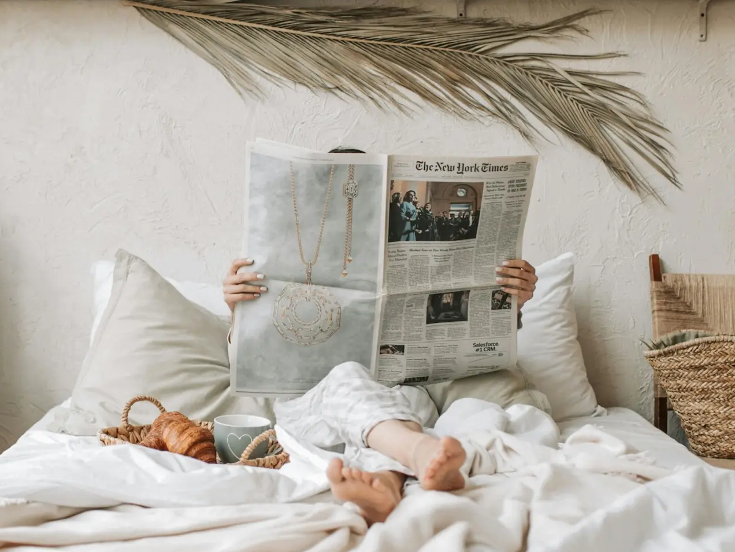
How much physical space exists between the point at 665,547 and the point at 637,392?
145cm

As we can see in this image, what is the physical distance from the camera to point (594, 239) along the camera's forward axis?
2432mm

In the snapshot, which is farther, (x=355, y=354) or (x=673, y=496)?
(x=355, y=354)

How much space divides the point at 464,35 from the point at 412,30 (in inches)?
5.1

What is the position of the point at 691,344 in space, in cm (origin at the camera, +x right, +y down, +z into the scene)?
(66, 14, 199)

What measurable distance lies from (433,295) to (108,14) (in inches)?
46.5

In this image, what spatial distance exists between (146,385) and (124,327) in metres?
0.16

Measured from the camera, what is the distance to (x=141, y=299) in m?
2.10

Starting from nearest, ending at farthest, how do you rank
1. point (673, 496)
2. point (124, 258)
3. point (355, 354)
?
1. point (673, 496)
2. point (355, 354)
3. point (124, 258)

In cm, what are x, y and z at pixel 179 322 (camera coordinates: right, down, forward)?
(-41, 10, 208)

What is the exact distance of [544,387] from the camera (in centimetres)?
220

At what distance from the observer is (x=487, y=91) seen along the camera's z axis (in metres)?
2.40

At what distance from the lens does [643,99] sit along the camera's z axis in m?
2.41

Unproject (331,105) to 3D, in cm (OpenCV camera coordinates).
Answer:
(-9, -43, 241)

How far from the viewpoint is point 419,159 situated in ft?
5.67

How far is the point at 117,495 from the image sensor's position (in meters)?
1.20

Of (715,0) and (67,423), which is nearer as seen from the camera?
(67,423)

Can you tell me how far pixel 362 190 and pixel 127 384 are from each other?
0.67 m

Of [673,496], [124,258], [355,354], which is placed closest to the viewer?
[673,496]

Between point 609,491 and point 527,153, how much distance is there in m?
1.34

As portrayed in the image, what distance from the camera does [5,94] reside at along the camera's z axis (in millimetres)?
2402

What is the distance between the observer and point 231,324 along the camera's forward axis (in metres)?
1.86
